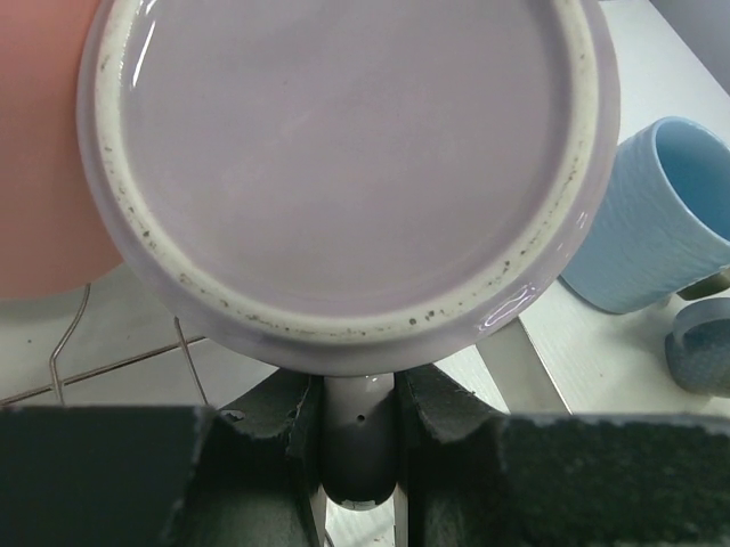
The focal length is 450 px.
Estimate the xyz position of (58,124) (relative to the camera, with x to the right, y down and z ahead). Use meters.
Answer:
(-0.070, -0.035, 0.101)

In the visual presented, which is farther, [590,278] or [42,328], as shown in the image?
[590,278]

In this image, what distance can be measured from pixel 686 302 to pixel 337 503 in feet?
1.12

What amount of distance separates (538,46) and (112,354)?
0.18 m

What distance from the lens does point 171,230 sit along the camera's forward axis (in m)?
0.08

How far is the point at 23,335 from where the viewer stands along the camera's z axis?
17.4 centimetres

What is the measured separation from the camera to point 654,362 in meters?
0.29

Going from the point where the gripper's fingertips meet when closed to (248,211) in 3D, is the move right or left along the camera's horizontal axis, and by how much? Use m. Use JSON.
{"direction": "left", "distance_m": 0.023}

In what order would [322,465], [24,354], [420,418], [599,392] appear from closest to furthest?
1. [420,418]
2. [322,465]
3. [24,354]
4. [599,392]

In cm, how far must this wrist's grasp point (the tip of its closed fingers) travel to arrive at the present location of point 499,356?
12.8

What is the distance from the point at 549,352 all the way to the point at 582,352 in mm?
27

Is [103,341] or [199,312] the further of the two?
[103,341]

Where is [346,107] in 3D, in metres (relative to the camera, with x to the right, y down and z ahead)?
(-0.004, -0.033, 0.088)

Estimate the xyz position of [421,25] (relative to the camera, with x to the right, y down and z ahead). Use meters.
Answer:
(0.011, -0.050, 0.088)

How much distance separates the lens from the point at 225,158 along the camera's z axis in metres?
0.09

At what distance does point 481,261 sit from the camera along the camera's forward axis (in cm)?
8.1

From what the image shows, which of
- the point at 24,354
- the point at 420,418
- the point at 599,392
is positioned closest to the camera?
the point at 420,418

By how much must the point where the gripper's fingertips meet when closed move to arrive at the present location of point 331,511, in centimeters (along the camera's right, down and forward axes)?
(-1.5, 8.1, 3.9)

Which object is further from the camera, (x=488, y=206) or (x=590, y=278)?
(x=590, y=278)

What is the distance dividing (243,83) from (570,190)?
0.07 meters

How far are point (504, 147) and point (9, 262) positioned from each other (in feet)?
0.44

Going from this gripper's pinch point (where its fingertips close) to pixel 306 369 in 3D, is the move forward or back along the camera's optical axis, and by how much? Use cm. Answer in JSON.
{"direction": "back", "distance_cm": 6.6}

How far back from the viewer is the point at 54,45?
0.296ft

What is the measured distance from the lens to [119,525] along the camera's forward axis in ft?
0.10

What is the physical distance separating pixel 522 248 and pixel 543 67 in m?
0.04

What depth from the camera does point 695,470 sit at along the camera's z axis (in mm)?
31

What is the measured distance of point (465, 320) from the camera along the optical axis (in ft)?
0.26
